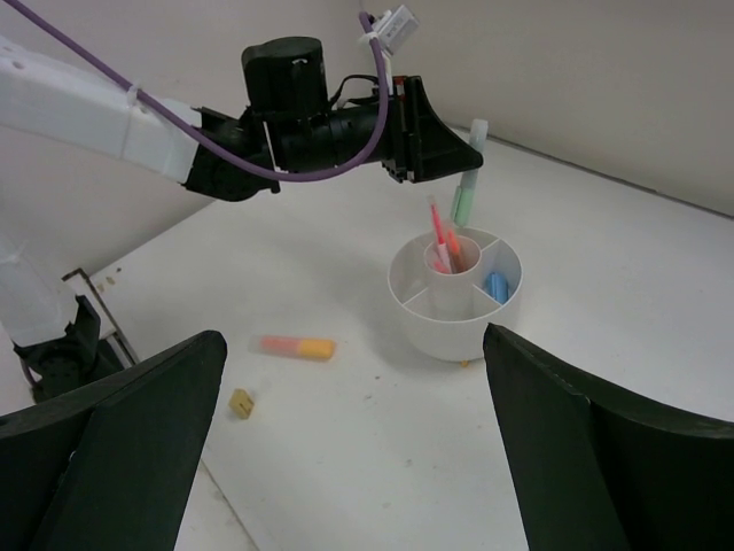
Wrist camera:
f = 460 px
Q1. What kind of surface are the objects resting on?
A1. A flat white tabletop

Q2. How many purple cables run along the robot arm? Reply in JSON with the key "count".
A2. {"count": 1}

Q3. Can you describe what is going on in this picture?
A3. A robot arm with a black gripper is holding a pen-like item with a pale green end near a round white container that has compartments. Other small items lie nearby, including an orange and yellow marker-like object and a small yellowish block. The dark fingers of another gripper show at the lower left and lower right.

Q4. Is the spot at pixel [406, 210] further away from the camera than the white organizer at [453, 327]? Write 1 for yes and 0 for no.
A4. 1

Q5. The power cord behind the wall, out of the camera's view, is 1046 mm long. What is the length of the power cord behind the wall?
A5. 1046 mm

